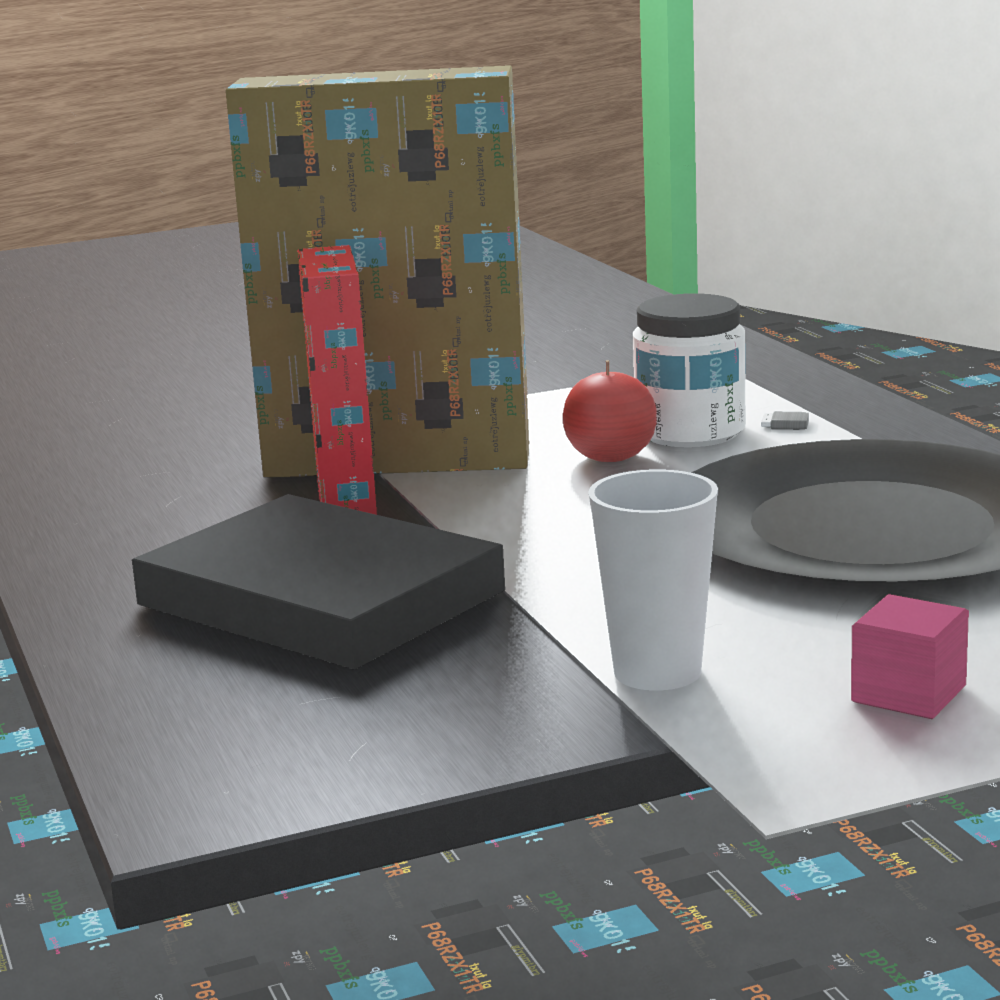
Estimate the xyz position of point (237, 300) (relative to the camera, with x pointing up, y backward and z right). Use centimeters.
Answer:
(19.7, -189.9, -25.9)

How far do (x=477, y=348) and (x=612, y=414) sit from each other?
104mm

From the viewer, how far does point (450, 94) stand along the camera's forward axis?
4.176 ft

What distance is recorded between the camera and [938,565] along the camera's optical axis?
1121 millimetres

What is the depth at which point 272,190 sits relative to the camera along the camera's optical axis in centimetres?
129.9

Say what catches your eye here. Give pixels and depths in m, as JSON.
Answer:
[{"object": "plug", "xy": [786, 420], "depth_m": 1.410}]

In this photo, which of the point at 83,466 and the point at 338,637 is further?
the point at 83,466

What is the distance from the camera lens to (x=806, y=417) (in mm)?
1415

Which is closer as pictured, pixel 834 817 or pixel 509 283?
pixel 834 817

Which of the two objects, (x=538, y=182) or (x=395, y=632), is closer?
(x=395, y=632)

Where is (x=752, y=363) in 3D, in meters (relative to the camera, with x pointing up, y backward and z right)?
(0.113, -1.592, 0.209)

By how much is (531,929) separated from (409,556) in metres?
1.327

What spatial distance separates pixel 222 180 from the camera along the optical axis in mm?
4176

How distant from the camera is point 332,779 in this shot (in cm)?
93.6

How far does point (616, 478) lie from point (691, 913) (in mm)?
1459

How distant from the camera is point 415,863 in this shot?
2.517 meters

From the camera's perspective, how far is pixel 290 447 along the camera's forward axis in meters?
1.361

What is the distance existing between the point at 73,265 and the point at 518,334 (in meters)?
0.914
